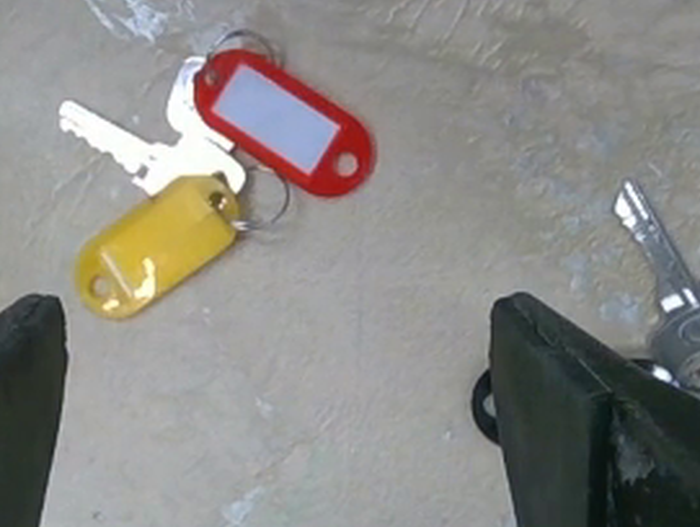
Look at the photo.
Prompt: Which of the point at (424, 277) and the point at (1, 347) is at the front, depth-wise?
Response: I'd say the point at (1, 347).

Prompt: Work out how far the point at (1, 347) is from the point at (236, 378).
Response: Around 0.14 m, point to point.

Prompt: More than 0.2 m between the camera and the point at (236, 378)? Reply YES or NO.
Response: YES

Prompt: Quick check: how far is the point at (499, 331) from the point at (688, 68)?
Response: About 0.12 m, straight-line.

